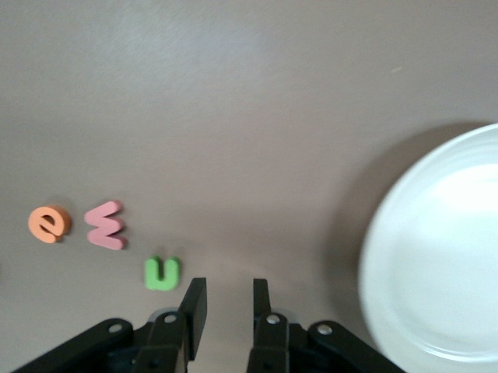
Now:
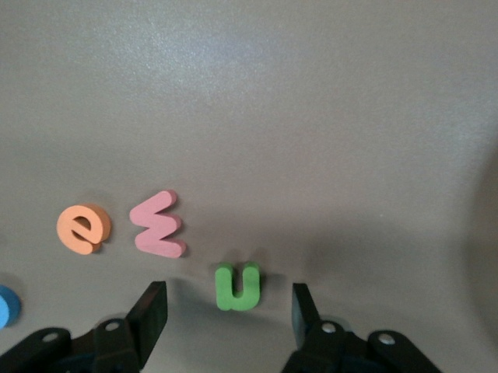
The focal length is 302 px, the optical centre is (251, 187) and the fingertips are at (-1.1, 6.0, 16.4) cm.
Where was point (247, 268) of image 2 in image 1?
[169, 260]
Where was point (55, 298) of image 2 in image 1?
[25, 274]
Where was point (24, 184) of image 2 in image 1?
[4, 187]
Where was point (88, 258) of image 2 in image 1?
[51, 246]
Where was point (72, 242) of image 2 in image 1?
[40, 234]
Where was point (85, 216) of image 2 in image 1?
[50, 215]
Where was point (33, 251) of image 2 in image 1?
[8, 238]
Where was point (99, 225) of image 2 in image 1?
[61, 222]
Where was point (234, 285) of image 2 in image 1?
[159, 272]
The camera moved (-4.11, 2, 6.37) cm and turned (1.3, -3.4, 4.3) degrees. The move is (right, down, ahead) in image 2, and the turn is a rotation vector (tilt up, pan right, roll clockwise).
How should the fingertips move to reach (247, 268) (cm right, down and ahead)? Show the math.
Match in image 1: (169, 260)
Lens distortion: small
Corrected for the turn = (169, 260) rotated by (-1.3, 3.4, -4.3) degrees = (193, 271)
Disparity in x = 193 - 247 = -54 px
Pixels from centre = 193 - 251 = -58 px
Depth = (focal length * move right - pixels from centre * move ahead) / disparity = (302 * (-4.11) - (-58) * 6.37) / (-54) = (-1241.22 - (-369.46)) / (-54) = -871.76 / (-54) = 16.1 cm
Right of the camera = (x - centre x) * depth / focal length = (247 - 251) * 16.1 / 302 = -0.2 cm
Down from the camera = (y - centre y) * depth / focal length = (268 - 187) * 16.1 / 302 = 4.3 cm
Offset = (right, down, depth) - fingertips = (-0.2, 4.3, 16.1) - (-1.1, 6.0, 16.4) = (0.9, -1.7, -0.3) cm
Between the fingers? maybe
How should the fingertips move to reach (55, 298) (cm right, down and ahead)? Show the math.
Match in image 1: (25, 274)
Lens distortion: small
Corrected for the turn = (25, 274) rotated by (-1.3, 3.4, -4.3) degrees = (57, 293)
Disparity in y = 293 - 298 = -5 px, too small to triangulate
Estimated depth ~ 17.3 cm
Right of the camera ~ -11.3 cm
Down from the camera ~ 6.5 cm
Offset = (right, down, depth) - fingertips = (-11.3, 6.5, 17.3) - (-1.1, 6.0, 16.4) = (-10.2, 0.5, 0.9) cm
Between the fingers? no
